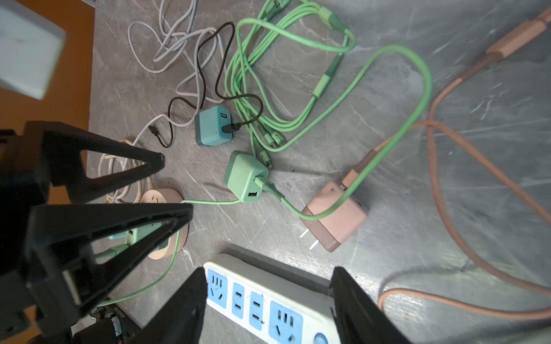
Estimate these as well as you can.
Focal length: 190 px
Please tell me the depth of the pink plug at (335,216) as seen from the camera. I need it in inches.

6.4 in

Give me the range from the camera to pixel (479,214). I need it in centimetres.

13.7 cm

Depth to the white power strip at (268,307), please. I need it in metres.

0.191 m

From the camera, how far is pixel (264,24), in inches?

8.1 in

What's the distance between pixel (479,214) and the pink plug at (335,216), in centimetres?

9.7 cm

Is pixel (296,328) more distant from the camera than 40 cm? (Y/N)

N

